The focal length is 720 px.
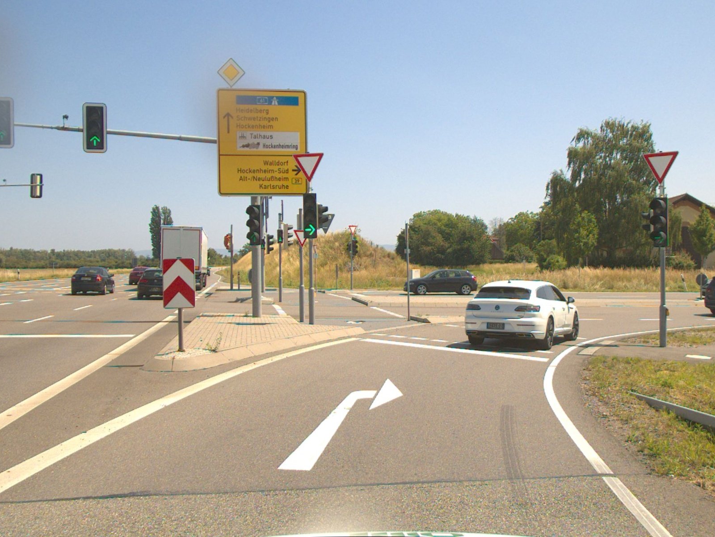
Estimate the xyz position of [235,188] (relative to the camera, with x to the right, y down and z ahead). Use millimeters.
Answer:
(-3597, -2248, 21266)

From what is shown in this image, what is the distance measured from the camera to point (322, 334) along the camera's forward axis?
1649 centimetres

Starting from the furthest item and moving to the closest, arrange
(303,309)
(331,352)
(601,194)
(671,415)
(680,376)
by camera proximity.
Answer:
1. (601,194)
2. (303,309)
3. (331,352)
4. (680,376)
5. (671,415)

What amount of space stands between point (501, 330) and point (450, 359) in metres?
2.12

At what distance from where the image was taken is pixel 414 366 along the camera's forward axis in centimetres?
1195

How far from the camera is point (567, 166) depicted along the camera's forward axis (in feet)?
249

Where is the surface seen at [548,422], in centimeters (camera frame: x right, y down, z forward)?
(196, 150, 739)

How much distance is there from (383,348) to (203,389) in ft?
19.8

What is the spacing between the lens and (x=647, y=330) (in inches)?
845

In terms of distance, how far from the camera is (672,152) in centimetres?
1716

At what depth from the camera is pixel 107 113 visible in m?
20.8

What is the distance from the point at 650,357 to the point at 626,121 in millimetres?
68681

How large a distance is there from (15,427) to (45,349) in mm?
7148

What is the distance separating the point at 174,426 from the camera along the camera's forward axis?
707cm

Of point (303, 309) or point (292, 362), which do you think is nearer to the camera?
point (292, 362)

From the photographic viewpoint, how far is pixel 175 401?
8.43 meters

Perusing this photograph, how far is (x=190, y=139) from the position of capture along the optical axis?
21377 mm

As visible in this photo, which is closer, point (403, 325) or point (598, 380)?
point (598, 380)

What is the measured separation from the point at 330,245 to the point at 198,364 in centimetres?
6472

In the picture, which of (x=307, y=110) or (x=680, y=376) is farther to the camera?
(x=307, y=110)

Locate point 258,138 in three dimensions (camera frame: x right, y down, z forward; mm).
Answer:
(-2913, -3679, 21375)

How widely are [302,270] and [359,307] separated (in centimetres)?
4425

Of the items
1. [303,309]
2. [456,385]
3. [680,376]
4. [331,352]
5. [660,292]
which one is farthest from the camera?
[660,292]
